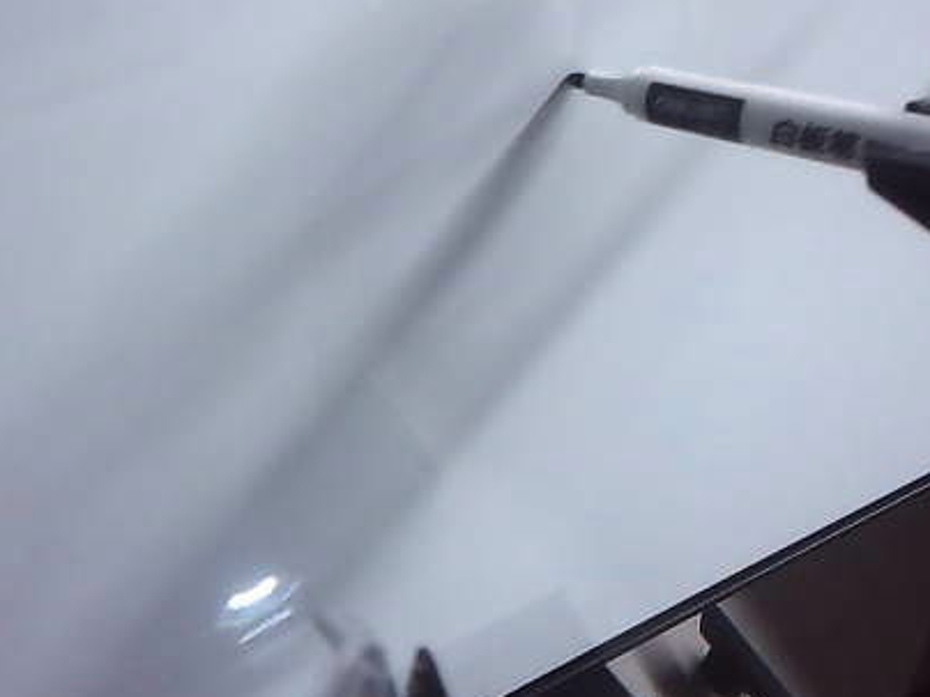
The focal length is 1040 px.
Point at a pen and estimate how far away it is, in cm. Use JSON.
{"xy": [825, 129], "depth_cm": 24.3}
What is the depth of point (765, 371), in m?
0.44
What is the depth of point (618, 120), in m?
0.32
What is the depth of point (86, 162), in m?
0.24
